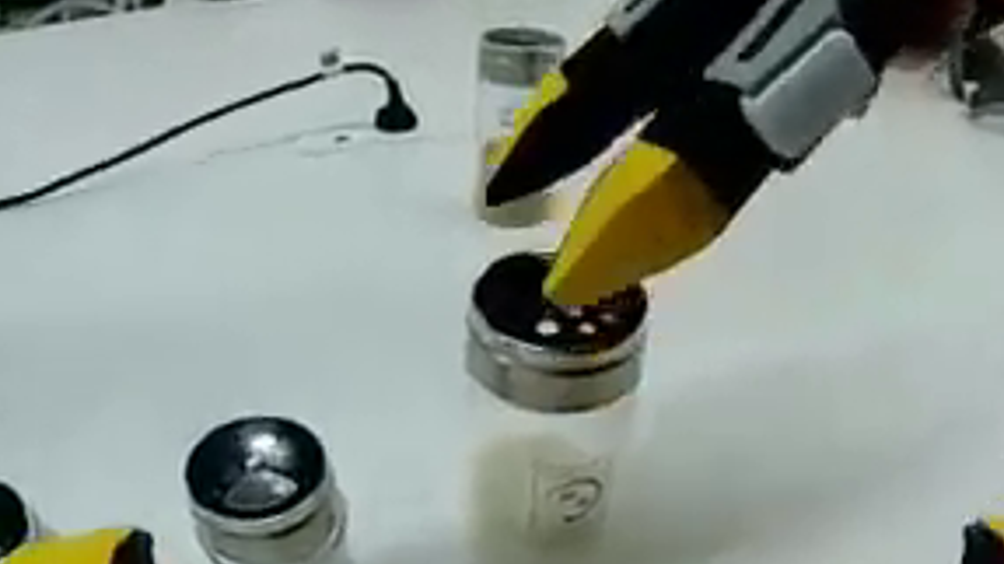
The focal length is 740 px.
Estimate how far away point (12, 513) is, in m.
0.149
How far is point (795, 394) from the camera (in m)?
0.364
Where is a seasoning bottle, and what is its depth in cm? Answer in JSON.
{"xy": [554, 369], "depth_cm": 19.7}
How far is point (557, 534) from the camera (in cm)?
23.3
